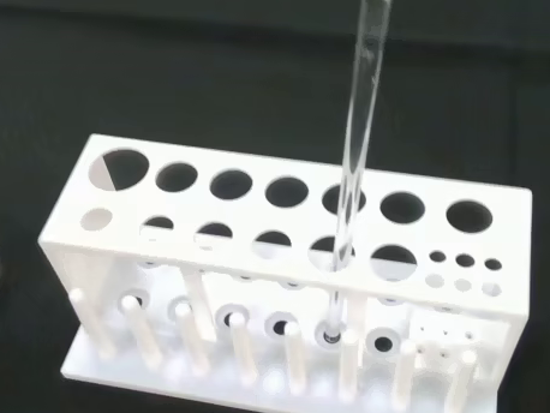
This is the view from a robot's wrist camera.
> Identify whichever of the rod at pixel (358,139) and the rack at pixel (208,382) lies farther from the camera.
The rack is the farther one.
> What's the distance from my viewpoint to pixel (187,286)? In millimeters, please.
The camera is 357mm from pixel (187,286).
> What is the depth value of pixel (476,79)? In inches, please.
Roughly 20.8in from the viewpoint.
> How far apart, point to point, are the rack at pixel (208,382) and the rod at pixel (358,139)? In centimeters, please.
19.2cm or so.
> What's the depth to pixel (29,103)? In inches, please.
That's 21.3in.
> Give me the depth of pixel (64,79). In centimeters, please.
Close to 55.4cm.
